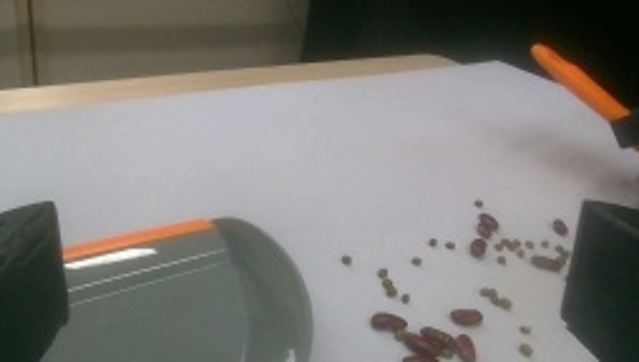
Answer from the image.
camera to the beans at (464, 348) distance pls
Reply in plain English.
It's 24.8 cm away.
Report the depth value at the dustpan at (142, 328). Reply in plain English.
The camera is 22.0 cm from the dustpan at (142, 328).
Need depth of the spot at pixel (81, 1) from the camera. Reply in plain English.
Depth: 138.0 cm.
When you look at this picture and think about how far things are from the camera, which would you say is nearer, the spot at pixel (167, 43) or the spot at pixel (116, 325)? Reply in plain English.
The spot at pixel (116, 325), it seems.
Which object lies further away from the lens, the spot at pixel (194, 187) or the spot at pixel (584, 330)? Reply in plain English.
The spot at pixel (194, 187) is the farther one.
